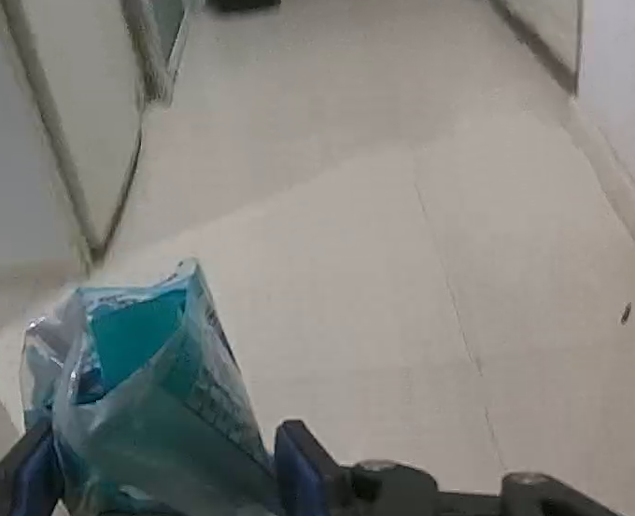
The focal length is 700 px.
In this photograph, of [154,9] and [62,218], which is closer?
[62,218]

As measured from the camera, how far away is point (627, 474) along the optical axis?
867mm

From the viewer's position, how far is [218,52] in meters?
2.121

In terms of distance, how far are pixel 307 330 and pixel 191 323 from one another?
1024 millimetres

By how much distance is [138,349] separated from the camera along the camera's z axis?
0.124 m

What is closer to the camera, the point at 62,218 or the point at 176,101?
the point at 62,218

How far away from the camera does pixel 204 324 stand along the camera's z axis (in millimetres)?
127

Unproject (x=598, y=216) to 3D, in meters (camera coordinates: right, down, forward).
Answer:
(0.560, -0.081, 1.298)

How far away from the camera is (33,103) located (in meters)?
1.093

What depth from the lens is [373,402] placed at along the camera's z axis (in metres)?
1.014

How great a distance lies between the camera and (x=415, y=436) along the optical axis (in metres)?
0.961

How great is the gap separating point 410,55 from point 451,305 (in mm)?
1033

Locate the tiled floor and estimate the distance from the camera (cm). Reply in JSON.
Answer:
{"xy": [348, 176], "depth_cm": 148.2}

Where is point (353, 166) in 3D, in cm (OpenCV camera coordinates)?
(8.1, -19.8, 151.4)

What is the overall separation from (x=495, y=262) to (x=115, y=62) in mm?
950

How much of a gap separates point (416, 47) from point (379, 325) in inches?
44.60

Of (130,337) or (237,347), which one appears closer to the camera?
(130,337)

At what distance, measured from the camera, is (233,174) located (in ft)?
5.033
